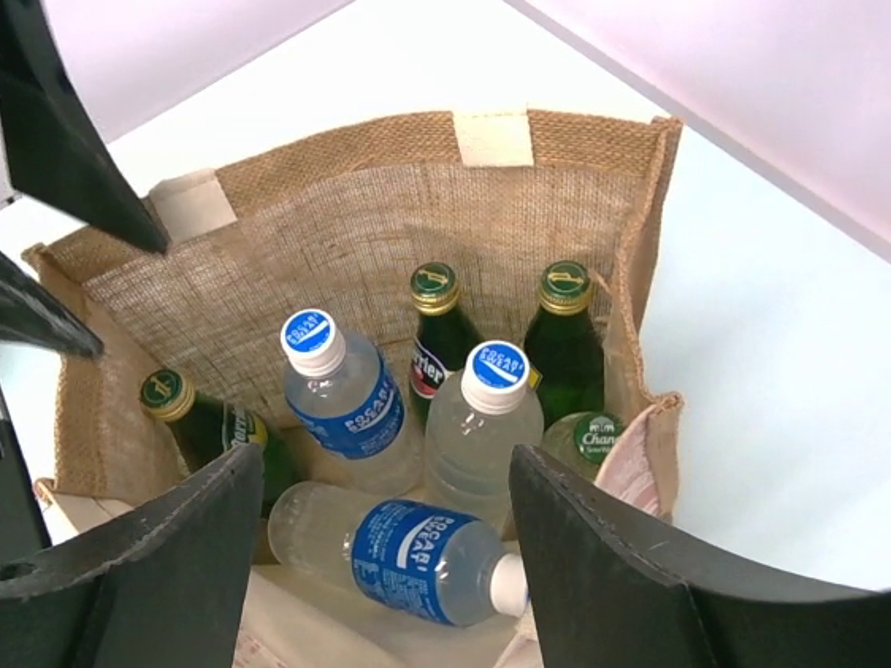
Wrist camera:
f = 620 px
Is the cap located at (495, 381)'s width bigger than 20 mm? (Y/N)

Y.

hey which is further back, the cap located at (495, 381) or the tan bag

That's the tan bag.

